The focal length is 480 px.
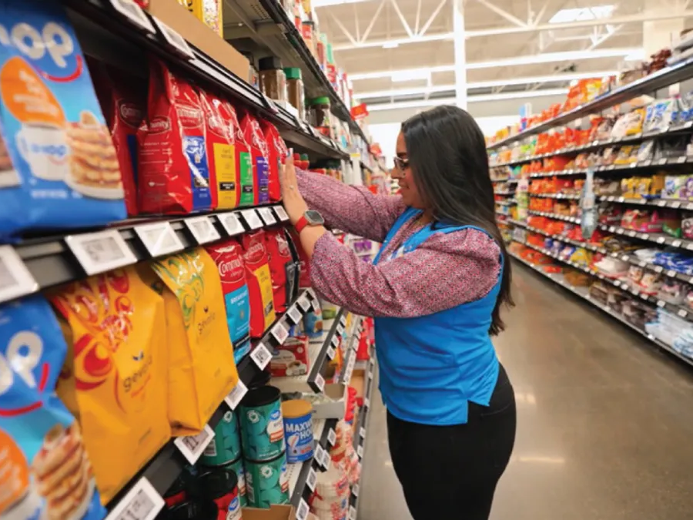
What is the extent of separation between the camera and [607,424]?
3079mm

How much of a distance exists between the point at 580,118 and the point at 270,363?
6144mm

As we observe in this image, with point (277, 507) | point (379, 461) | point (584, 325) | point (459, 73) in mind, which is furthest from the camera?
point (459, 73)

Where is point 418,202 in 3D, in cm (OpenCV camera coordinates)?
(22, -17, 144)

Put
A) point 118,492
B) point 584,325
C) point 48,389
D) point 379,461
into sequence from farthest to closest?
point 584,325 > point 379,461 > point 118,492 > point 48,389

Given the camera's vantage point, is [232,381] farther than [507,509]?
No

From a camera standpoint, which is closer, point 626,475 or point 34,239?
point 34,239

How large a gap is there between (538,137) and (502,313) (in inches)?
127

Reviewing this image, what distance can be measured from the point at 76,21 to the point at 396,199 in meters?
1.16

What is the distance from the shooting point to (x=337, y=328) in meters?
2.36

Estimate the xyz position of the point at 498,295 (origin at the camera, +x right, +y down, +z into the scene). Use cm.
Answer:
(51, 12, 159)

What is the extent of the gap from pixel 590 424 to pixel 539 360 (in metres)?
1.15

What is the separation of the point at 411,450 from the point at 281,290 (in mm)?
646

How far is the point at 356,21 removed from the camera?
10.2m

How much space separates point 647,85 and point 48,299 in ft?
16.7

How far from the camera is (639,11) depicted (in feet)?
35.2

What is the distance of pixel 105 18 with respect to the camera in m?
0.79

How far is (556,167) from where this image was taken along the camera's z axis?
6693 millimetres

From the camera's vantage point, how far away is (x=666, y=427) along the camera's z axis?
300cm

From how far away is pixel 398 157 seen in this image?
4.80ft

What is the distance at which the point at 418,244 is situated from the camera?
4.39 feet

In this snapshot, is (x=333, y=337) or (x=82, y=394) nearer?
(x=82, y=394)

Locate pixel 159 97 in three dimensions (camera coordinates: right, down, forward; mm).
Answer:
(-351, -305, 898)
